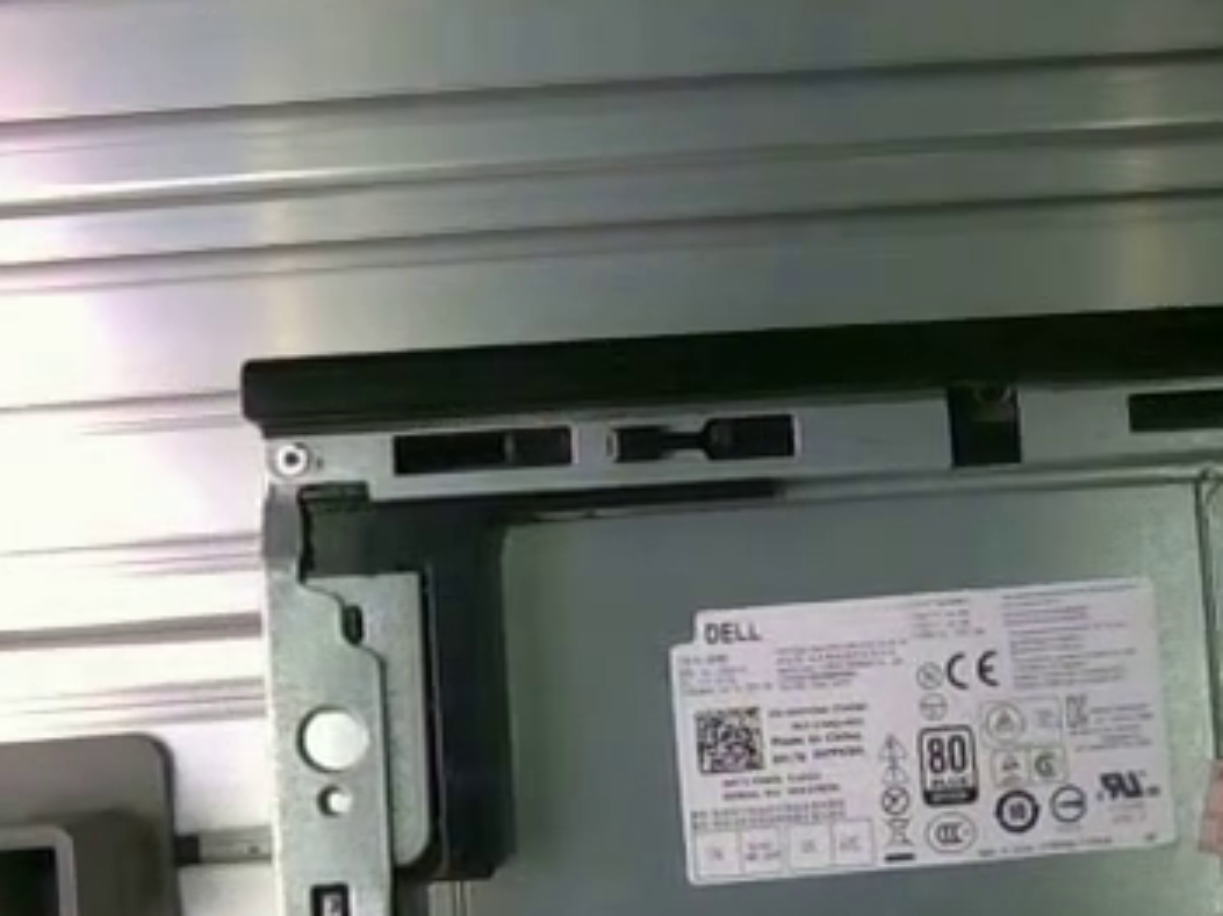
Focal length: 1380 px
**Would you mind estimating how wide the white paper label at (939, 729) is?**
about 42 millimeters

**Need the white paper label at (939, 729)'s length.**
about 77 millimeters

